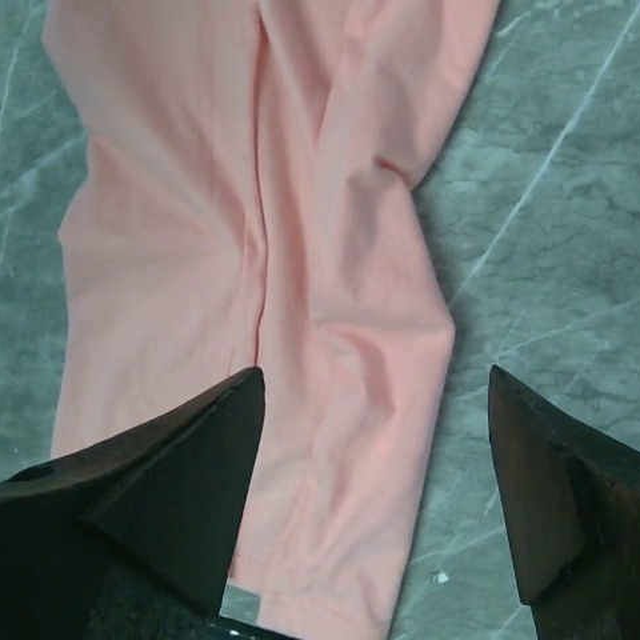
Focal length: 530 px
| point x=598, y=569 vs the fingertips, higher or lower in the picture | Lower. |
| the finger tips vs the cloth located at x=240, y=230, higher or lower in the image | Lower. |
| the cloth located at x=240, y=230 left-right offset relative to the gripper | Left by 0.08 m. |
